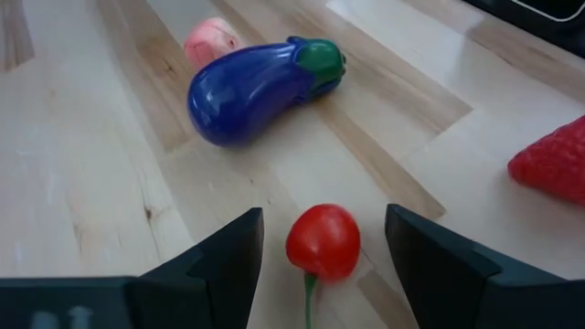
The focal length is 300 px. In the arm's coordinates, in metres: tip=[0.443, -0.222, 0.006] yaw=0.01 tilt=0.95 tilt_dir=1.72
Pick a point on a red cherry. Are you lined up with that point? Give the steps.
Red cherry: pixel (324, 239)
Where the gripper would land, going straight down: (322, 218)
Error right in the picture: about 0.001 m
Error up in the picture: about -0.011 m
Picture right, in the arm's axes = (cos(yaw), sin(yaw)) = (cos(0.01), sin(0.01)) = (1.000, 0.010)
Picture up, in the arm's axes = (-sin(yaw), cos(yaw)) = (-0.010, 1.000)
Move = error right * picture right + error up * picture up = 0.001 * (1.000, 0.010) + (-0.011) * (-0.010, 1.000) = (0.001, -0.011) m
Target = tip + move = (0.443, -0.222) + (0.001, -0.011) = (0.444, -0.233) m
Distance to move = sqrt(0.001^2 + (-0.011)^2) = 0.011 m
Lined up (within 0.02 m)? 0.011 < 0.02, so yes
